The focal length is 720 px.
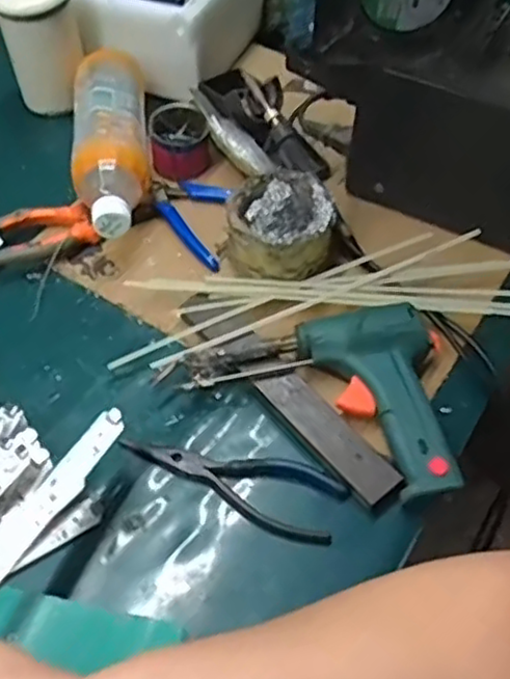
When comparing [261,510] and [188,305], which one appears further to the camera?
[188,305]

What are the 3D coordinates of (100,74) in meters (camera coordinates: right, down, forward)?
(-0.140, -0.239, 0.640)

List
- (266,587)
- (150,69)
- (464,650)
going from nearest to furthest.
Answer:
1. (464,650)
2. (266,587)
3. (150,69)

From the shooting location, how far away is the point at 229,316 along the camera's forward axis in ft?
1.795

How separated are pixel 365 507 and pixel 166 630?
16.4 centimetres

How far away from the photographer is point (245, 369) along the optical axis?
0.526 m

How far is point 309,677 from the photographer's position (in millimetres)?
293

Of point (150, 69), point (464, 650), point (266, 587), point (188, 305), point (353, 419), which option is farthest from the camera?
point (150, 69)

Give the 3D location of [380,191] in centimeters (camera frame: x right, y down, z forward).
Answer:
(10.8, -12.8, 62.4)

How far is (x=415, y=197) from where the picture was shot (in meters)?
0.609

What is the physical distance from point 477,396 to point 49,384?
31.4 centimetres

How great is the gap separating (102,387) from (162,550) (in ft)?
0.438

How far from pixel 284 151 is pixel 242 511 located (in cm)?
31.4

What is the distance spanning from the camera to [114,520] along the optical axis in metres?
0.479

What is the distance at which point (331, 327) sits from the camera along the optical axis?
0.517m

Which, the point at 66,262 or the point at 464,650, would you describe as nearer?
the point at 464,650

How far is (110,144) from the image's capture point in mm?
577

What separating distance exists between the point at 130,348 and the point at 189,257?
9.7 centimetres

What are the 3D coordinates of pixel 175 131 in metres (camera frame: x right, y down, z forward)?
(-0.073, -0.191, 0.654)

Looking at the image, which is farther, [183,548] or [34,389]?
[34,389]

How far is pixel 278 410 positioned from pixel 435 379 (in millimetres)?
126

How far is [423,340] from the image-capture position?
0.512 m

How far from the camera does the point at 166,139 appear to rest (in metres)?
0.635
